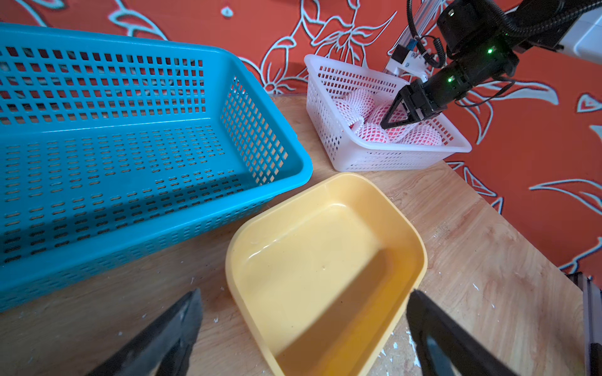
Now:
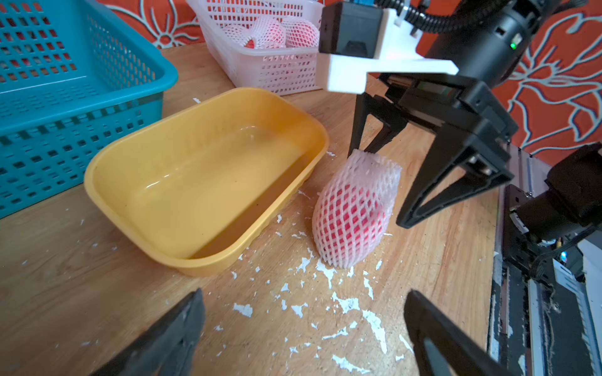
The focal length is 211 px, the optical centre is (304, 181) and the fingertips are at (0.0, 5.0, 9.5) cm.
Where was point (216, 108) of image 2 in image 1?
[322, 190]
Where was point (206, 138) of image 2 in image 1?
[304, 212]
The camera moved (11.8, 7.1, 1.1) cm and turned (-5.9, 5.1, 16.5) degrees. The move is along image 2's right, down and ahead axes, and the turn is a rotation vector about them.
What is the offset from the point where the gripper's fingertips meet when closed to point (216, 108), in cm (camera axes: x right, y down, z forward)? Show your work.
In image 1: (322, 190)
Lens distortion: small
Without the rotation = (322, 190) rotated by (5.9, -5.1, -16.5) degrees = (302, 166)
Shift in x = 302 - 216 = 86 px
Pixels from centre = 302 - 304 = -2 px
Depth = (focal length * move right - pixels from centre * move ahead) / shift = (211 * 11.8 - (-2) * 1.1) / 86 = (2489.8 - (-2.2)) / 86 = 2492 / 86 = 29.0 cm
Right of the camera ~ -12.1 cm
Down from the camera ~ -9.4 cm
Offset = (right, down, depth) - fingertips = (-12.1, -9.4, 29.0) - (0.0, 5.0, 9.5) = (-12.1, -14.4, 19.5) cm
If I closed now, would that point be between the fingertips? no
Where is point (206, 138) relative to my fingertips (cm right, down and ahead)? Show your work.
In image 1: (304, 212)
Lens distortion: small
Without the rotation = (304, 212) rotated by (5.9, -5.1, -16.5) degrees = (291, 192)
Shift in x = 291 - 206 = 85 px
Pixels from centre = 291 - 304 = -13 px
Depth = (focal length * move right - pixels from centre * move ahead) / shift = (211 * 11.8 - (-13) * 1.1) / 85 = (2489.8 - (-14.3)) / 85 = 2504.1 / 85 = 29.5 cm
Right of the camera ~ -13.7 cm
Down from the camera ~ -5.7 cm
Offset = (right, down, depth) - fingertips = (-13.7, -5.7, 29.5) - (0.0, 5.0, 9.5) = (-13.7, -10.7, 20.0) cm
If I closed now, would that point be between the fingertips? no
